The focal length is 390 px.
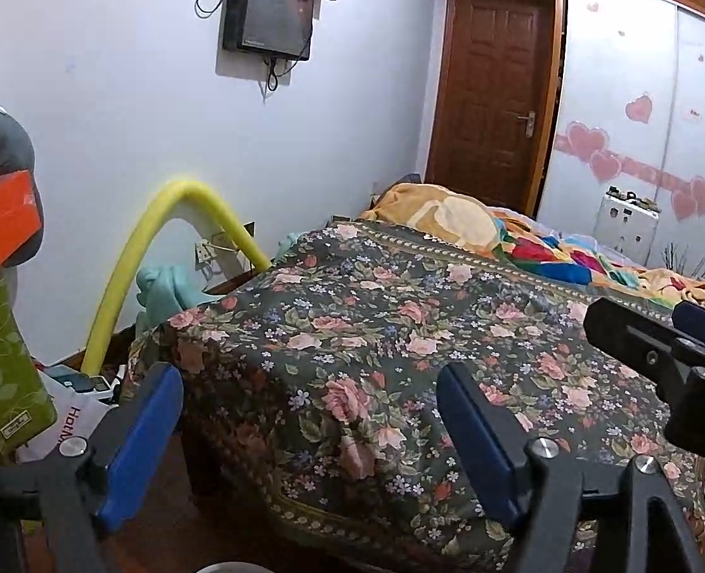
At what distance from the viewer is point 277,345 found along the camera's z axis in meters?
0.52

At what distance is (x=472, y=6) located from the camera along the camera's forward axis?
2418 mm

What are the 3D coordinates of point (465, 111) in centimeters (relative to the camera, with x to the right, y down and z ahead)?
(93.0, -137.7, 280.4)

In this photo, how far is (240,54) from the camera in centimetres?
112.7

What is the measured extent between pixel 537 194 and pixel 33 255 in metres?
2.49

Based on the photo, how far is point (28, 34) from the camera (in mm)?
501

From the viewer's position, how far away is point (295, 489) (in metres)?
0.43

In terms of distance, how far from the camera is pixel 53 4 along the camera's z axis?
517 mm

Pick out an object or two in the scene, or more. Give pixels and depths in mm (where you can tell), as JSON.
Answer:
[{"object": "bent yellow foam tube", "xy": [131, 253], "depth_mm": 994}, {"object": "bed", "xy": [436, 365]}, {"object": "dark wooden floor", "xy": [157, 549], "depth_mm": 597}]

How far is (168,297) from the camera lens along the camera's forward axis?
3.039 ft

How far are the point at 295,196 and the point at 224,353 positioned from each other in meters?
1.34

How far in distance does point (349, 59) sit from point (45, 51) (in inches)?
58.59

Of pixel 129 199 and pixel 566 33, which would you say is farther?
pixel 566 33

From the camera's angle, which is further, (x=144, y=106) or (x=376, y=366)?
(x=144, y=106)

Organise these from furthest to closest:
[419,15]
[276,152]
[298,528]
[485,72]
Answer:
[485,72], [419,15], [276,152], [298,528]

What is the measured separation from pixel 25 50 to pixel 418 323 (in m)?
1.03

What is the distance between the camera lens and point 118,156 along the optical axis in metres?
0.88

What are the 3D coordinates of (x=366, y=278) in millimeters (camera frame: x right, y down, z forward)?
(28, -16, 785)
